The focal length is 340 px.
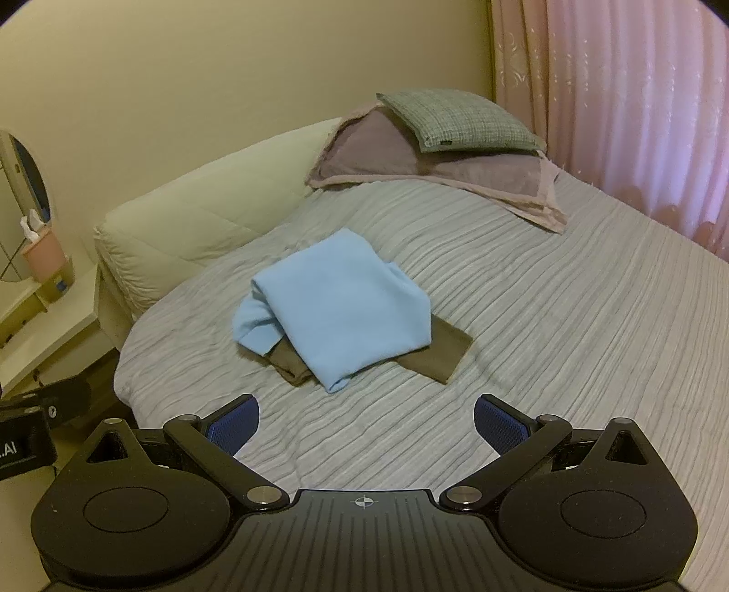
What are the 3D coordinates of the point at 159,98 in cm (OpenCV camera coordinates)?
(-61.7, -65.3, 69.9)

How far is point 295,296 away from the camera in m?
0.599

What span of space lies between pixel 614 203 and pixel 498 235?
507 millimetres

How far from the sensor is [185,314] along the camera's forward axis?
2.350 ft

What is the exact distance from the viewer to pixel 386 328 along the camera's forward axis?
1.862ft

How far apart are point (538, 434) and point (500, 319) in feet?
1.726

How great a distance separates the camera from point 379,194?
0.785 meters

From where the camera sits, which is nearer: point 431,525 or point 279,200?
point 431,525

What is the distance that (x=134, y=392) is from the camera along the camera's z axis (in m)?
0.553

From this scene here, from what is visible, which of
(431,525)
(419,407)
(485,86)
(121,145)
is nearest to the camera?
(431,525)

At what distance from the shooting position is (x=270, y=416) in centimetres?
50.9

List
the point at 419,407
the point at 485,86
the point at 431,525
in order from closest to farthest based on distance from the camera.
the point at 431,525, the point at 419,407, the point at 485,86

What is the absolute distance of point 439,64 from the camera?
1.003m

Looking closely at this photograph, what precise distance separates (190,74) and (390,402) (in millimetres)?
1032

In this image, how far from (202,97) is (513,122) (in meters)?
0.896

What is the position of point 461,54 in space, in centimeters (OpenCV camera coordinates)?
(36.8, -105.4, 100.7)

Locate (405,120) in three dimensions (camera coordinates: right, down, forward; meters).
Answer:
(0.097, -0.526, 0.785)

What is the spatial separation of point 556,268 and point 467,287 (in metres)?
0.234

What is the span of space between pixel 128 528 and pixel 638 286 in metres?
0.840

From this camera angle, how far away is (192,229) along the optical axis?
0.832 metres

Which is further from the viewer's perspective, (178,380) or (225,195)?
(225,195)

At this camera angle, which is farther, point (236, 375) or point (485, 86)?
point (485, 86)

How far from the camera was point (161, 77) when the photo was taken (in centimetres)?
66.1
